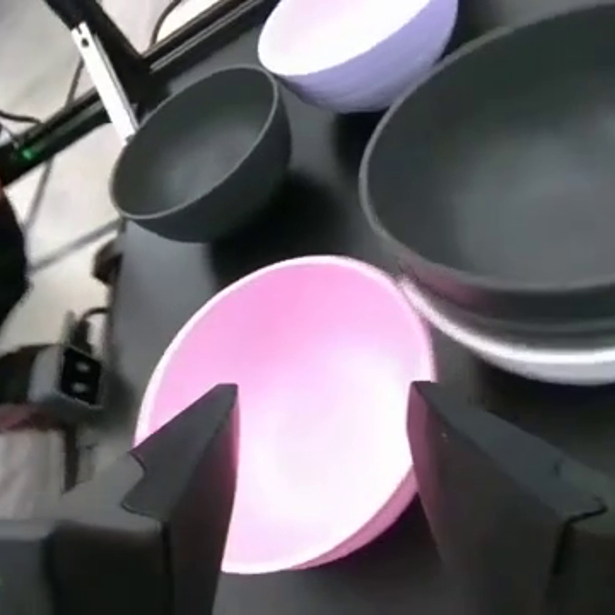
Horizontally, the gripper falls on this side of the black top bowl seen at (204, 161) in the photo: right
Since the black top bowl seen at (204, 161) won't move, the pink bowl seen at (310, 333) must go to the left in the image to meet it.
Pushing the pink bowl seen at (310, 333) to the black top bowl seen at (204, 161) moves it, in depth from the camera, farther
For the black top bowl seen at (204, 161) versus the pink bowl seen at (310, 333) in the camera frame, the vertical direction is up.
